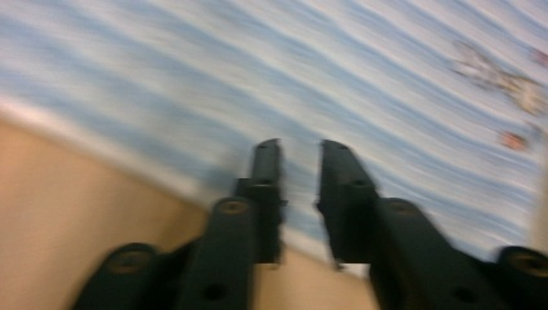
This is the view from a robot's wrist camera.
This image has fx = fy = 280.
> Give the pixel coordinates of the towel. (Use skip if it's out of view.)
(323, 71)
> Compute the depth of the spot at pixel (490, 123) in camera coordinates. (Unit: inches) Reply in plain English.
Approximately 7.2 in.
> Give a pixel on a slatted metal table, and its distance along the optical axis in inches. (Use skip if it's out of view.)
skip
